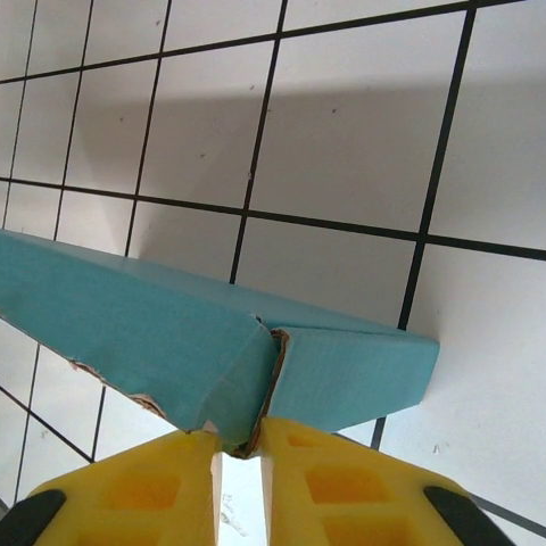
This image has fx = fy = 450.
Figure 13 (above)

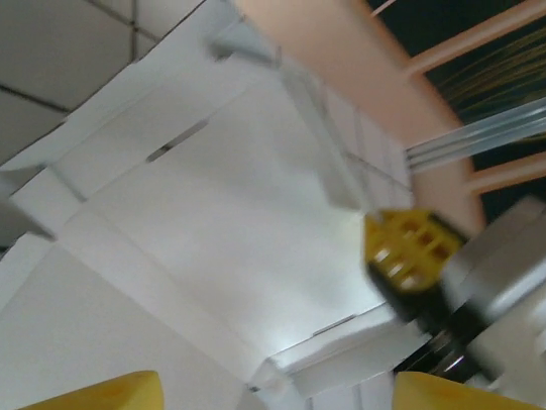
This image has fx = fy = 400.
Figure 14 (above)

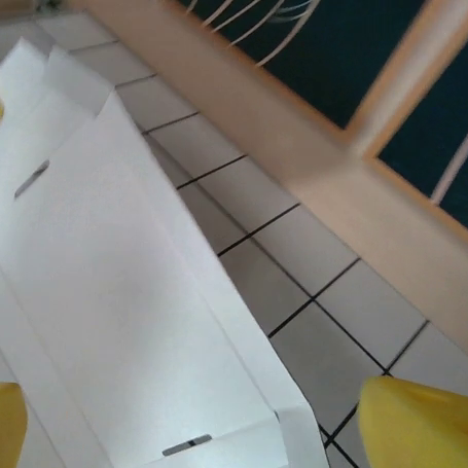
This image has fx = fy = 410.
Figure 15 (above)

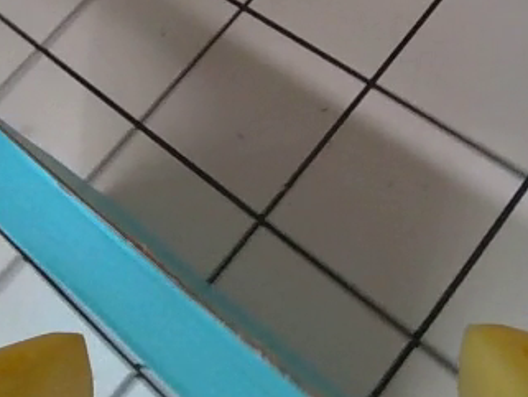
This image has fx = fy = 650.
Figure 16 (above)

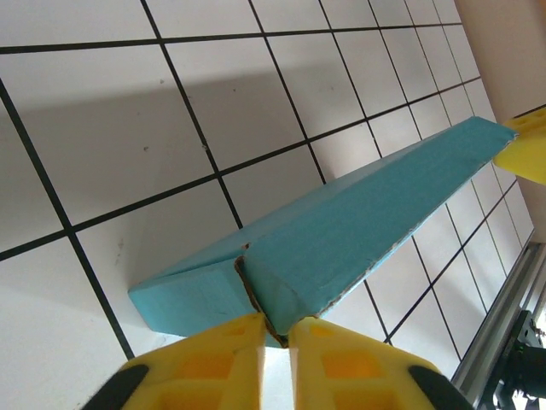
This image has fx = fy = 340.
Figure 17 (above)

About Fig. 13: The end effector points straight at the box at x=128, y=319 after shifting 0.028m left and 0.012m up.
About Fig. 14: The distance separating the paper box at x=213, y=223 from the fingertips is 0.170m.
